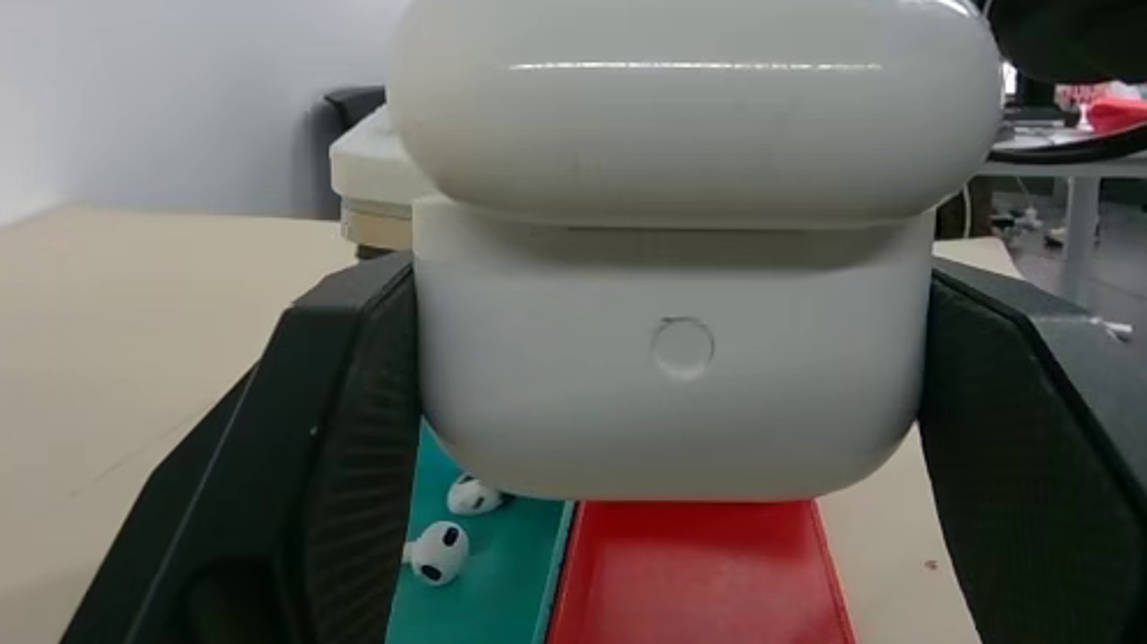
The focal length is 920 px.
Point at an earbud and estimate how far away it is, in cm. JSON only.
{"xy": [436, 557], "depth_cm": 27.9}
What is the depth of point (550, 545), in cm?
30.2
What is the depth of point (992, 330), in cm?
7.8
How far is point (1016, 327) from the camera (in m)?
0.076
